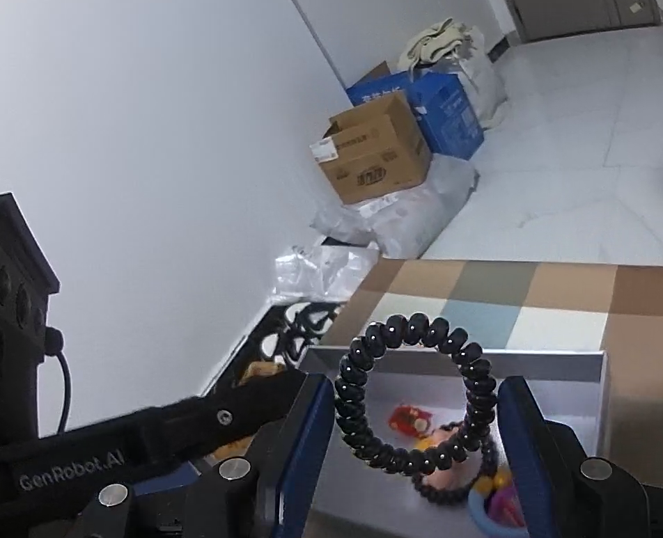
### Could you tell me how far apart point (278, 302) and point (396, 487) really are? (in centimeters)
That's roughly 96.3 cm.

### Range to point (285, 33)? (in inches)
Estimated at 45.1 in.

